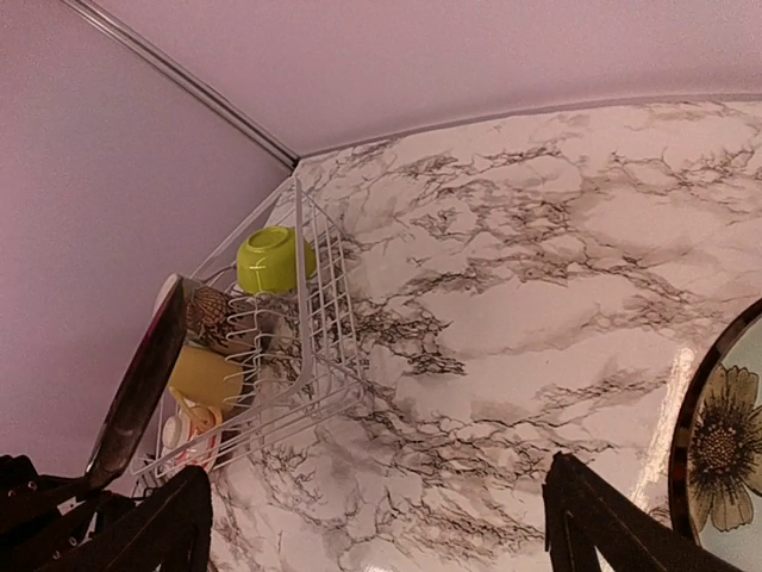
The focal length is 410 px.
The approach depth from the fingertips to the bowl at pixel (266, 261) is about 401 mm.
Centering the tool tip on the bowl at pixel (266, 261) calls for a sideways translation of 130 mm left.
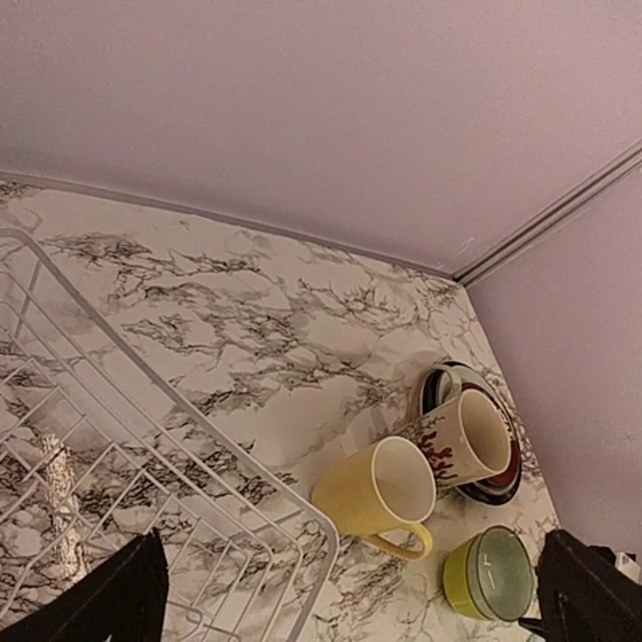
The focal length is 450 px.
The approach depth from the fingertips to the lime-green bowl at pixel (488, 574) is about 222 mm.
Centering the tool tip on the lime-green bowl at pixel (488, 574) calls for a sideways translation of 157 mm right.
